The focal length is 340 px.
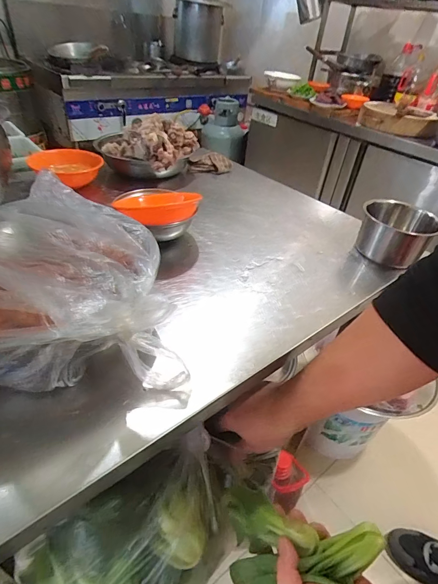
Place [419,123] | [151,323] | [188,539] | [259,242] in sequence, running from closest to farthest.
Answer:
[151,323] < [188,539] < [259,242] < [419,123]

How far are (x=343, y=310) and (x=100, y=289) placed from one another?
35.4 cm

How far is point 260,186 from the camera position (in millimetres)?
905

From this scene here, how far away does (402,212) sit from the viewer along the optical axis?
0.647m

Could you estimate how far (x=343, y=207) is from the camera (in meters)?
2.115

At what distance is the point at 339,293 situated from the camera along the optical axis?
0.542 metres

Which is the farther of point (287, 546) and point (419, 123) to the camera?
point (419, 123)

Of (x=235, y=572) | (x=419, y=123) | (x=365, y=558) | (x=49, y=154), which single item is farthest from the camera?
(x=419, y=123)

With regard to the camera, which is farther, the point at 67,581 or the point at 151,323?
the point at 67,581

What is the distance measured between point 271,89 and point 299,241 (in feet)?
6.659

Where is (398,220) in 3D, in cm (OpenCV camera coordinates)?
(33.9, -13.6, 64.6)

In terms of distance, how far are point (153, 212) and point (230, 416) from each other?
0.319m

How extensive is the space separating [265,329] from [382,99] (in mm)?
2193

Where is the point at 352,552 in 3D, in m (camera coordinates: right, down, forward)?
(0.136, 0.265, 0.349)

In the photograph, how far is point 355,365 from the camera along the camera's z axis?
39.7 centimetres

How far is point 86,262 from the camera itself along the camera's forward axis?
31.4 centimetres

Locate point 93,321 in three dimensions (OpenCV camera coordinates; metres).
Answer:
(-0.112, 0.026, 0.305)

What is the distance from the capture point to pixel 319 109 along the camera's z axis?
2050 mm

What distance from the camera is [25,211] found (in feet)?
1.476

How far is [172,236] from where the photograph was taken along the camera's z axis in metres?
0.586

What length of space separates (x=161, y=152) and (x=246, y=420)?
57.3 cm

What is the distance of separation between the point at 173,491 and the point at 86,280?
0.986ft

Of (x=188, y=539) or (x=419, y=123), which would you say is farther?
(x=419, y=123)
